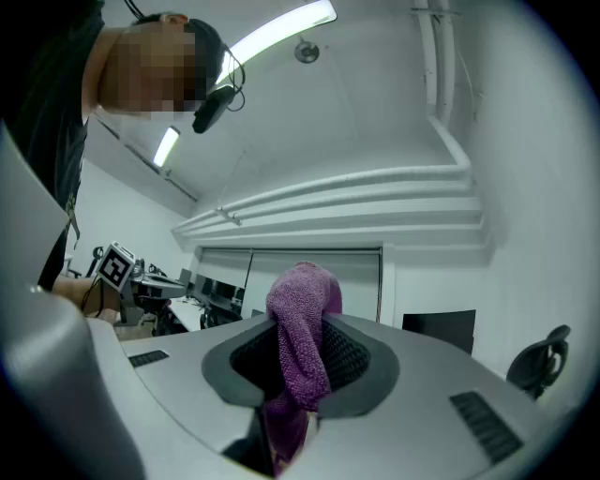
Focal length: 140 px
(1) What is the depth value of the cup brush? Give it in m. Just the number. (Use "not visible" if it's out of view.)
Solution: not visible
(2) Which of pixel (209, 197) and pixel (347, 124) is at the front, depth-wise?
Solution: pixel (347, 124)
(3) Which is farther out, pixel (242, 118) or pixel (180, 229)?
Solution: pixel (180, 229)
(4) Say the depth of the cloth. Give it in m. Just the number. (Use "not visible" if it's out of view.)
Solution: 0.08
